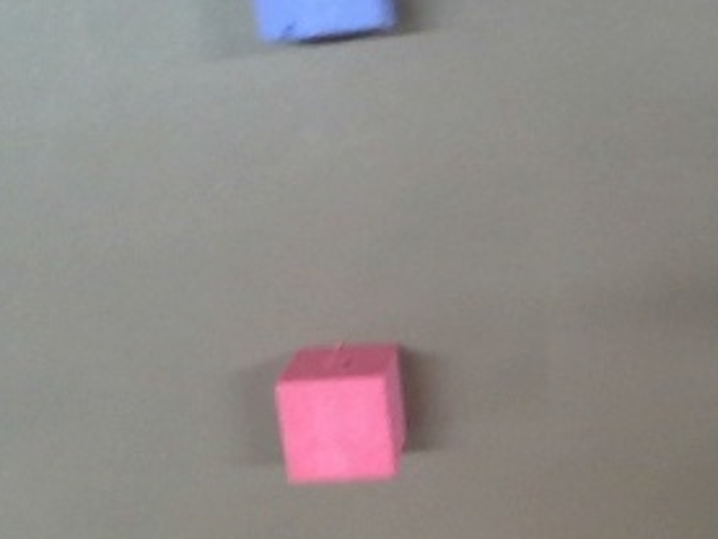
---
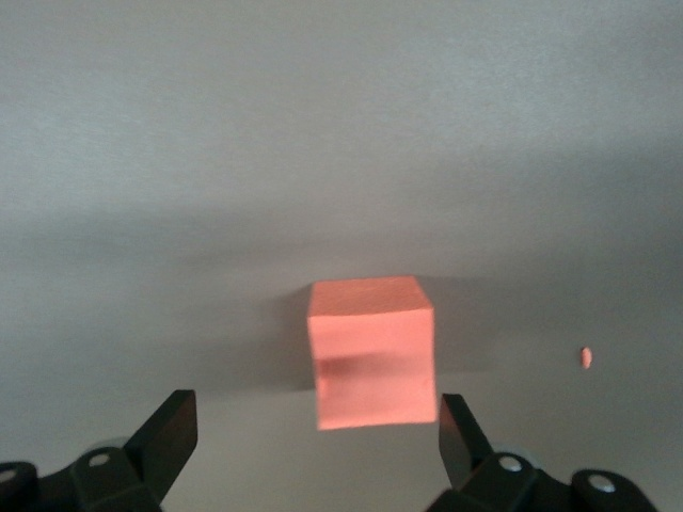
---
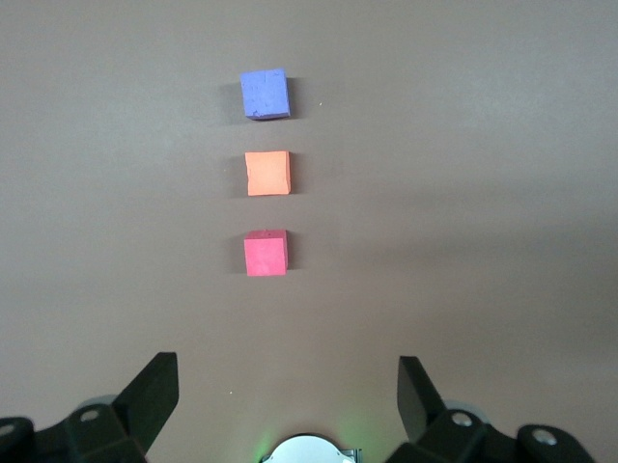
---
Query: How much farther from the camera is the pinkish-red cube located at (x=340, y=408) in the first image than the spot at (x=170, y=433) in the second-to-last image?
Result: 42.0 centimetres.
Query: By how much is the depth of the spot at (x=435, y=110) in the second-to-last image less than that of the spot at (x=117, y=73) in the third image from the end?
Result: 36.0 centimetres.
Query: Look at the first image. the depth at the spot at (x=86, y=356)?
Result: 62.2 centimetres.
